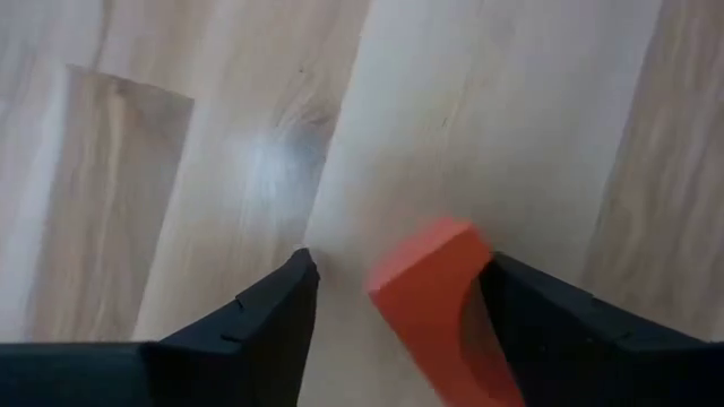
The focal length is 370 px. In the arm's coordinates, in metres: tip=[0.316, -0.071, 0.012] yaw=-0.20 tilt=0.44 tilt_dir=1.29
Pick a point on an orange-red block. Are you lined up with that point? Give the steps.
Orange-red block: pixel (430, 300)
Going straight down, the gripper lands at: (399, 271)
Gap right in the picture ≈ 0.006 m
Gap up in the picture ≈ -0.007 m
Picture right, in the arm's axes = (cos(yaw), sin(yaw)) = (cos(-0.20), sin(-0.20)) = (0.980, -0.199)
Picture up, in the arm's axes = (-sin(yaw), cos(yaw)) = (0.199, 0.980)
Move = gap right × picture right + gap up × picture up = 0.006 × (0.980, -0.199) + (-0.007) × (0.199, 0.980) = (0.004, -0.008) m
Goal = tip + move = (0.316, -0.071) + (0.004, -0.008) = (0.320, -0.079) m
Distance to move = √(0.004² + (-0.008)²) = 0.009 m
Lined up (within 0.02 m)? 0.009 < 0.02, so yes
